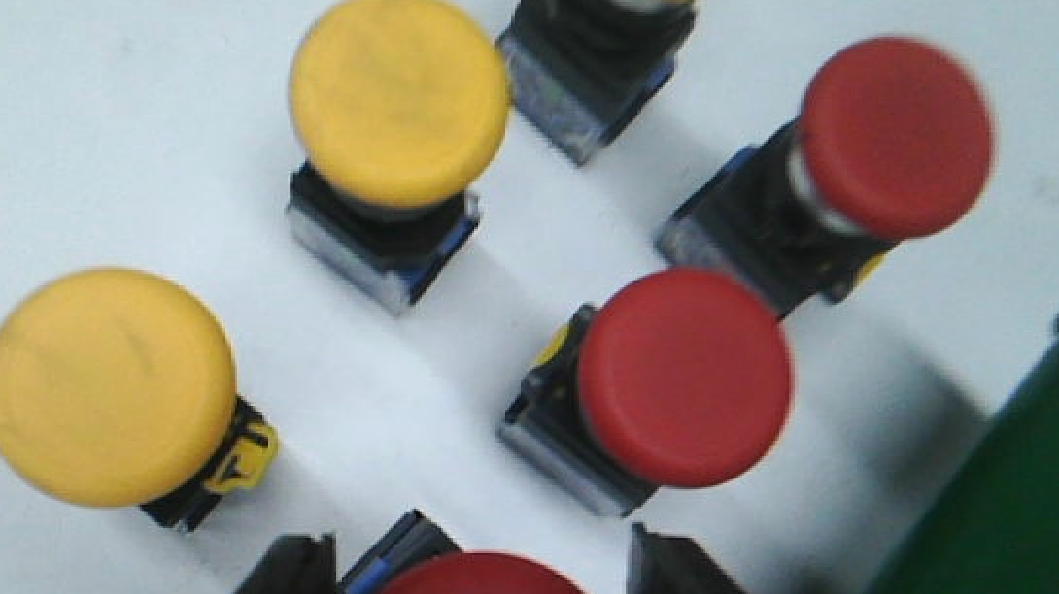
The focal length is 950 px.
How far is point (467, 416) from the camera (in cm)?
23.3
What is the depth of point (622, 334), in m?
0.164
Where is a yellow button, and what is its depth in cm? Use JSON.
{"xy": [399, 84], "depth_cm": 16.4}
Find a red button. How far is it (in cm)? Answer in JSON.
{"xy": [683, 362], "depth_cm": 16.4}
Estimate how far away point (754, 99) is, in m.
0.260
